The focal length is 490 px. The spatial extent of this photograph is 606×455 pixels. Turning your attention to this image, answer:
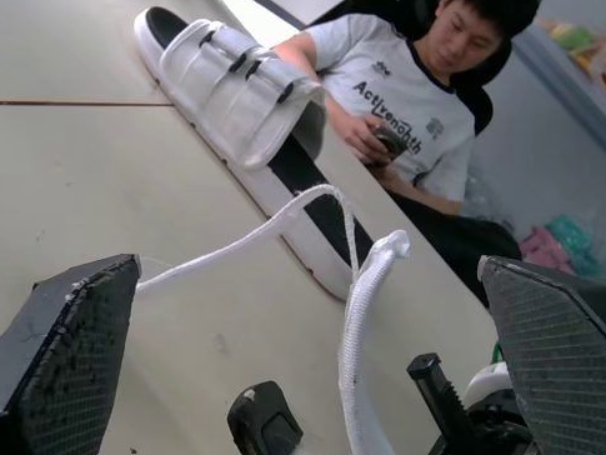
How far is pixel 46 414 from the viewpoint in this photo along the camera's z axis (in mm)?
60

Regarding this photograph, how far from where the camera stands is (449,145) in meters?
1.24

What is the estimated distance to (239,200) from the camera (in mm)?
340

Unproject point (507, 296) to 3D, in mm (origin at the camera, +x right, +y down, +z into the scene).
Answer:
(39, 13, 96)

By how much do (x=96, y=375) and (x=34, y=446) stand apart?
18mm

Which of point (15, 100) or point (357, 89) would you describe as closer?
point (15, 100)

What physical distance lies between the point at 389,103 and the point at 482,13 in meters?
0.26

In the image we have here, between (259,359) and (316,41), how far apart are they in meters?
1.02

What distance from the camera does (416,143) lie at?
118.7 centimetres

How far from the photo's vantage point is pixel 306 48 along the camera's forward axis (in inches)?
44.18

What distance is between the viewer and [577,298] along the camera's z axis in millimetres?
76

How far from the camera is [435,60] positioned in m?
1.16

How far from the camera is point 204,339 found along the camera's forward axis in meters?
0.22

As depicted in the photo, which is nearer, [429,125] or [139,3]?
[139,3]

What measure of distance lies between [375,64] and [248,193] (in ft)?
2.96

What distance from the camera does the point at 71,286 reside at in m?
0.07

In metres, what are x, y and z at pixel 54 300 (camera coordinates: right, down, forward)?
(-0.037, 0.011, 0.070)

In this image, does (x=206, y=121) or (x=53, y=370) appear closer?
(x=53, y=370)

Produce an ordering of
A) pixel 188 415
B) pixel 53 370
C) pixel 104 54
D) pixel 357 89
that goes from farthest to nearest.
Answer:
pixel 357 89
pixel 104 54
pixel 188 415
pixel 53 370

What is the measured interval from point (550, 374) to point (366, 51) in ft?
3.87

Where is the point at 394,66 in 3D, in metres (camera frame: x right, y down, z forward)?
(0.211, -0.373, 1.166)

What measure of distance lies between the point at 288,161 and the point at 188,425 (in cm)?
23.1

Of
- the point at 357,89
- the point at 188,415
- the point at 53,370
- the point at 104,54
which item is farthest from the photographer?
the point at 357,89
